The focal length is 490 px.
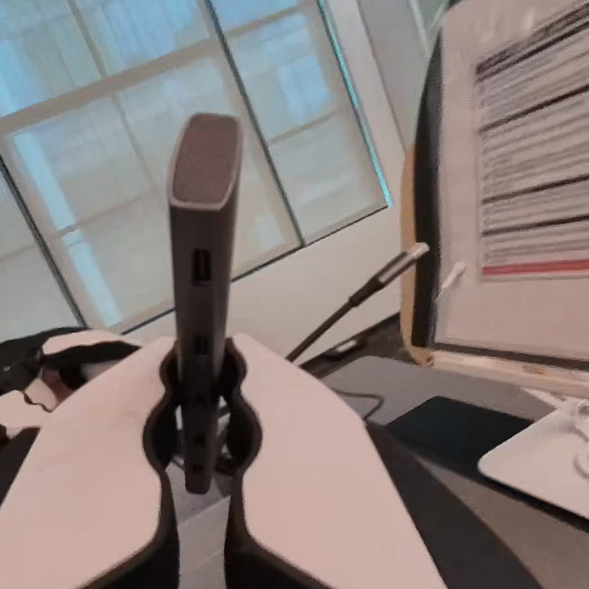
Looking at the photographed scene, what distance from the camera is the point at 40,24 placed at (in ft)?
9.335

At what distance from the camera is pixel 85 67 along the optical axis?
2.951m

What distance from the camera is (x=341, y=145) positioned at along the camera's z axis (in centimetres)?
368.7

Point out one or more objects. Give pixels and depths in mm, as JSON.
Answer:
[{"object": "dark grey hub", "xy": [200, 258], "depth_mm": 81}]

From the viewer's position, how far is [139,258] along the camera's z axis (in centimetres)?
305.5

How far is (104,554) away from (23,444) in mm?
31

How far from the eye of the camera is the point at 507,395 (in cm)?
68.1

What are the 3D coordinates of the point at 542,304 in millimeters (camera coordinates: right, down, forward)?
(181, 15, 423)

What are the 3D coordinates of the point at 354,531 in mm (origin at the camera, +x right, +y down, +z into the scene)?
(8, 36, 72)

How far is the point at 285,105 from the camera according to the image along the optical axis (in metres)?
3.516

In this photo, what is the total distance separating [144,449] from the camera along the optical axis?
83 millimetres

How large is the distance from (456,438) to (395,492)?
1.916 ft

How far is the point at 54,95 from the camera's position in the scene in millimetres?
2869
